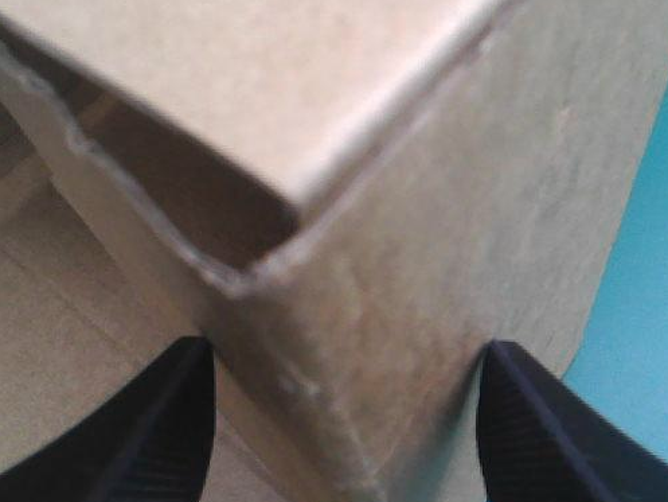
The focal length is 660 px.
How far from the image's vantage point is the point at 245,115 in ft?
0.198

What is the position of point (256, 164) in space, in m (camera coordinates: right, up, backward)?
(-0.007, 0.008, -0.058)

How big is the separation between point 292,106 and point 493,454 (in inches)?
3.04

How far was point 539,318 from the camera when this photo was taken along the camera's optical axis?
0.479ft

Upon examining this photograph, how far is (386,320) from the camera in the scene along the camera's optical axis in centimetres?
7.8

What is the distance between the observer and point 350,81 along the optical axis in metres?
0.060

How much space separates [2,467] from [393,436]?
0.669 ft

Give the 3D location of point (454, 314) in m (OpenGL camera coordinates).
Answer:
(0.017, -0.009, -0.096)

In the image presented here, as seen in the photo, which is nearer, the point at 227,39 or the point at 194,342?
the point at 227,39

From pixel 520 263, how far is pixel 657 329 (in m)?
0.141

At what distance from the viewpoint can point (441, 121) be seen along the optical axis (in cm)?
6.5

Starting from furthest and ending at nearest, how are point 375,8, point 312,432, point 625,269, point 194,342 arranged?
1. point 625,269
2. point 194,342
3. point 312,432
4. point 375,8

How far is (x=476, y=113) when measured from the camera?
0.229 feet

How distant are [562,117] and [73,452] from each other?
0.077 meters

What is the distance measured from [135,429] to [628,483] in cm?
6.0

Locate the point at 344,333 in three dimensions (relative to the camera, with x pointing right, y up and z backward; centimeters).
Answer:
(0.1, -0.9, -7.1)

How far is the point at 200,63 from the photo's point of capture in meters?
0.065

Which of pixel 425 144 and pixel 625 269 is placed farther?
pixel 625 269

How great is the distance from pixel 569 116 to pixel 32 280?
25.2 cm

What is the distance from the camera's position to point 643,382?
0.720 ft

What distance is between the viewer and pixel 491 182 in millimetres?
83

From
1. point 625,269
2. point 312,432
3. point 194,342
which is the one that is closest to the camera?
point 312,432
